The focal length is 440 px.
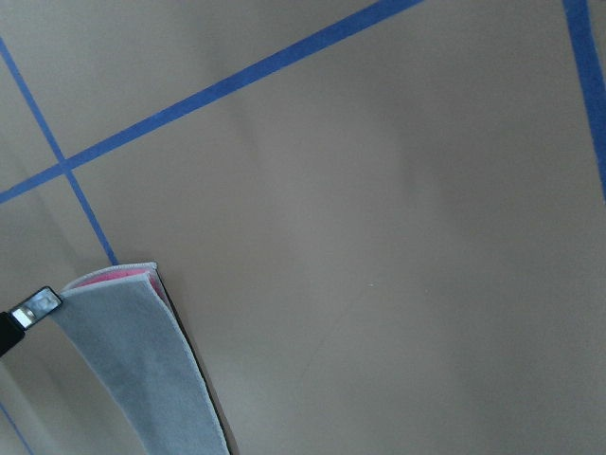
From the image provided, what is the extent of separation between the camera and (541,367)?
0.931 feet

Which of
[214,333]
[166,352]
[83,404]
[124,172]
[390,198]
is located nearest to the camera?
[390,198]

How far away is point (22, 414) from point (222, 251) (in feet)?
1.640

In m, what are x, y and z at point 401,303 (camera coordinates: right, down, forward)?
(0.069, 0.055, 0.308)

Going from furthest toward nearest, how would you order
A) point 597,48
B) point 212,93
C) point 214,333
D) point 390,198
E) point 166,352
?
point 166,352
point 214,333
point 212,93
point 390,198
point 597,48

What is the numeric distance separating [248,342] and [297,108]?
20.9 cm

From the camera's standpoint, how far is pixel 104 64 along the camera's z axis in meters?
0.333

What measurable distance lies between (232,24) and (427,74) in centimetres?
12.8

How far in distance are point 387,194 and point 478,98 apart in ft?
0.254

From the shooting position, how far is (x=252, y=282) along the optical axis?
35.5cm

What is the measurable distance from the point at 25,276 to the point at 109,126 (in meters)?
0.244

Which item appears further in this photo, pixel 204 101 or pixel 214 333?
pixel 214 333

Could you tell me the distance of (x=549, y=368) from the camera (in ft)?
0.924

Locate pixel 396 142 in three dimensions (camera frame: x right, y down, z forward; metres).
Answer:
(0.057, -0.051, 0.267)

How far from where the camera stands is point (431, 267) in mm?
288

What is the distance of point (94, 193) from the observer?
0.391 metres

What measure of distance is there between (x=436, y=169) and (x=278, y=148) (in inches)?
4.15

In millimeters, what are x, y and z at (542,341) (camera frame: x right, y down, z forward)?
(152, 73, 277)

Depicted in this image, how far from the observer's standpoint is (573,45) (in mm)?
214

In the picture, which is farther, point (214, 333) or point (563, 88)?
point (214, 333)

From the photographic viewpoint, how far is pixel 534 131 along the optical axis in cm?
23.5

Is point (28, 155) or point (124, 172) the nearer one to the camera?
point (124, 172)

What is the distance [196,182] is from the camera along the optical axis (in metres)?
0.340
